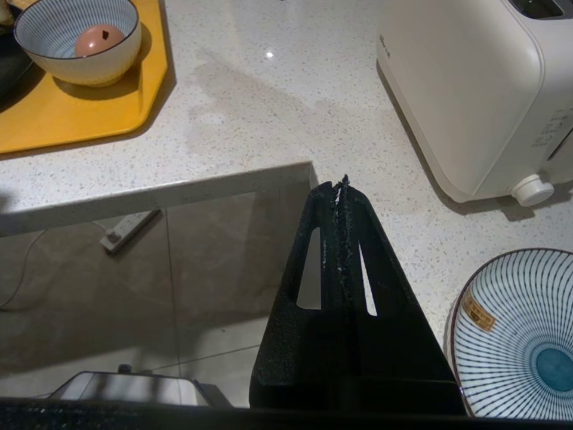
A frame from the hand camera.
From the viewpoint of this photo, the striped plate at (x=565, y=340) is 30.4 cm away.
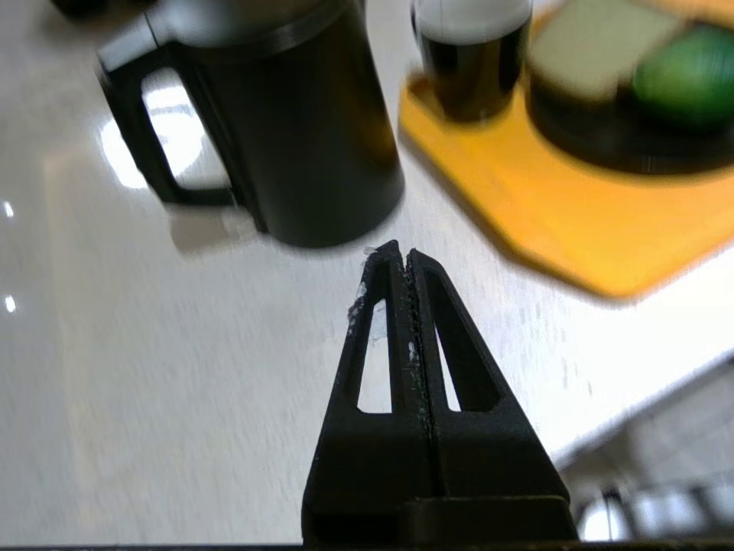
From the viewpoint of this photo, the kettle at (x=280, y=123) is 31.4 cm away.
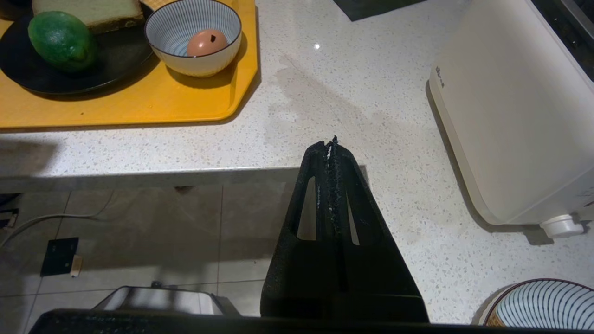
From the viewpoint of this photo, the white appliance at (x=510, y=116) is 27.3 cm away.
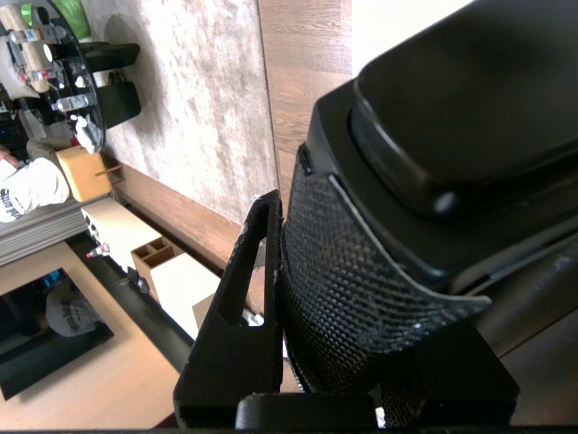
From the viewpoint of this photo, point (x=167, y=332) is 300.8 cm away.
